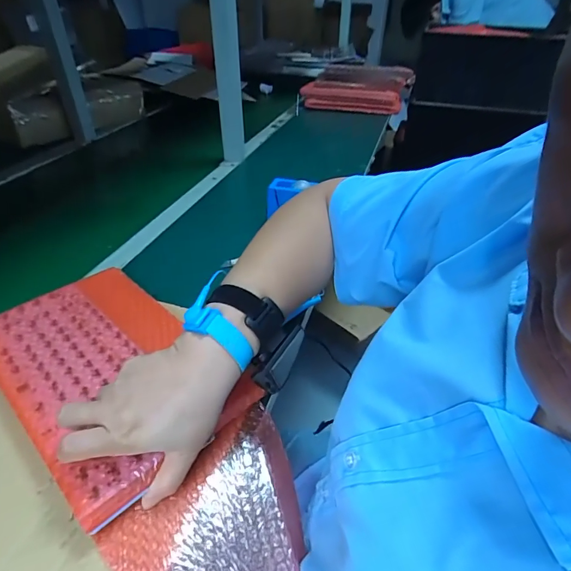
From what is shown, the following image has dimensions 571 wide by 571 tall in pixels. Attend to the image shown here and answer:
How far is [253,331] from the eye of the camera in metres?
0.36

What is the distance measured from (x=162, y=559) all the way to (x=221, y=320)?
0.619 feet

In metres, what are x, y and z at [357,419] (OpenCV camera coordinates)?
(0.050, 0.094, 0.282)

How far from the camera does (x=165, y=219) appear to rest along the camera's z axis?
0.76m

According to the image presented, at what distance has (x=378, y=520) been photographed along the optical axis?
23.1 cm

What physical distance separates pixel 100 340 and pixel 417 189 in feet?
1.22

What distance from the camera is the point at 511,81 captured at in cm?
154.9

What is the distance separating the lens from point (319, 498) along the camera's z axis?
361 millimetres

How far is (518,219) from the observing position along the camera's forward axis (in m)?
0.25

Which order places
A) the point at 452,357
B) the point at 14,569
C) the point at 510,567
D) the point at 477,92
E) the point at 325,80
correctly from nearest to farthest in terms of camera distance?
the point at 510,567, the point at 452,357, the point at 14,569, the point at 325,80, the point at 477,92

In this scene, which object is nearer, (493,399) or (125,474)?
(493,399)

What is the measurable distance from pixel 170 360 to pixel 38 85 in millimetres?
1091

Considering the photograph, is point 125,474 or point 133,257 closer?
point 125,474

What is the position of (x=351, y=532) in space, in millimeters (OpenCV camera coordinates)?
(40, 149, 244)

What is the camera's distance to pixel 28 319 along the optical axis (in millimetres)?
492

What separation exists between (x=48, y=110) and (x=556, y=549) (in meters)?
1.27

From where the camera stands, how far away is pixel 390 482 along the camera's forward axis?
9.44 inches

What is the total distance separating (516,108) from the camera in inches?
59.12

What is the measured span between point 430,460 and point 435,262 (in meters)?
0.15

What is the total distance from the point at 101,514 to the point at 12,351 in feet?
0.76

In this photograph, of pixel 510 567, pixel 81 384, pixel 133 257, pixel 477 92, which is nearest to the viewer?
pixel 510 567

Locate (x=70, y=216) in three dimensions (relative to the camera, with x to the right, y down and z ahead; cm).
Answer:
(-41.7, -13.4, 78.1)

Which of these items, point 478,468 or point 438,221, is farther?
point 438,221
